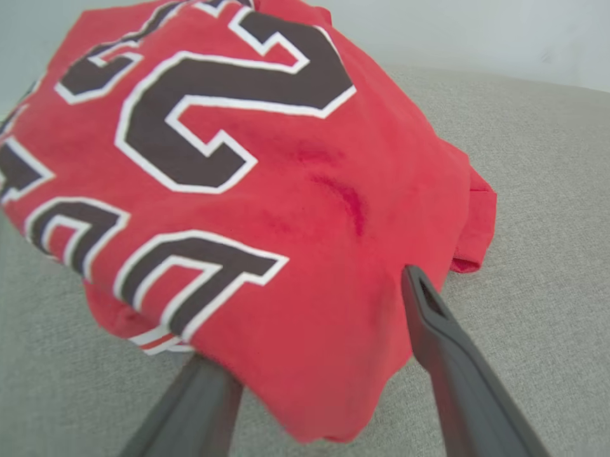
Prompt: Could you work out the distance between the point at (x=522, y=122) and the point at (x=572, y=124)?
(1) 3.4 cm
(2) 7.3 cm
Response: (2) 7.3 cm

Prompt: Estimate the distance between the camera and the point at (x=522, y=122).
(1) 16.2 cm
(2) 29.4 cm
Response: (2) 29.4 cm

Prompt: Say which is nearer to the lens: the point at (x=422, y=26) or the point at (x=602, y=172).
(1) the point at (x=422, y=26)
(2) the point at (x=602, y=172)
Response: (2) the point at (x=602, y=172)

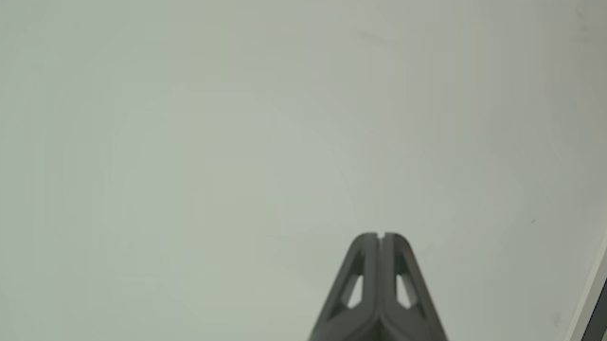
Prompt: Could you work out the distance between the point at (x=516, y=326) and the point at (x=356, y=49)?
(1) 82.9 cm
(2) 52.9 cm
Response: (2) 52.9 cm

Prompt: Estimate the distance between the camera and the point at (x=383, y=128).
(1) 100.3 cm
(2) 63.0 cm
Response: (2) 63.0 cm

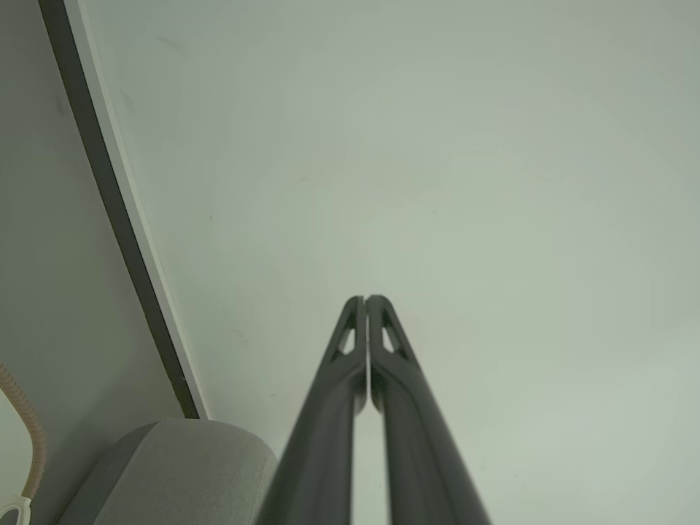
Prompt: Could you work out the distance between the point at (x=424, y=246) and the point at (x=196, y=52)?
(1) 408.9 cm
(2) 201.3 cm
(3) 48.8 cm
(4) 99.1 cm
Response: (3) 48.8 cm

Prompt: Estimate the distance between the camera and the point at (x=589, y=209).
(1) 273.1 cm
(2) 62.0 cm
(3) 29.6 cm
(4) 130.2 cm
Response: (2) 62.0 cm

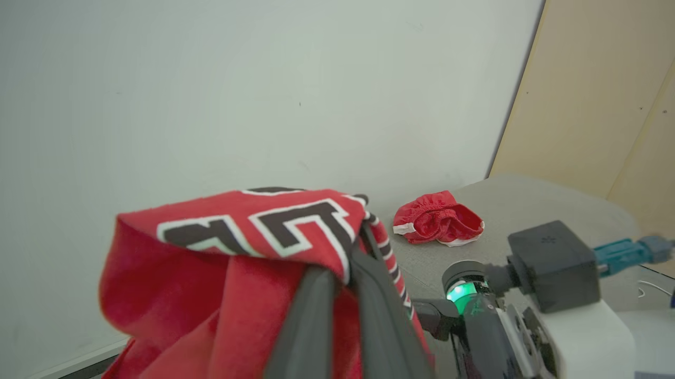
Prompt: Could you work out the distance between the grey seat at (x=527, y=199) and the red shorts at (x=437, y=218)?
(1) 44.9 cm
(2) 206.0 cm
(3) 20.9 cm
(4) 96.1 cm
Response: (1) 44.9 cm

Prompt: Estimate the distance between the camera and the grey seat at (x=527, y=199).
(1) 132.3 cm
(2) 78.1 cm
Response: (2) 78.1 cm

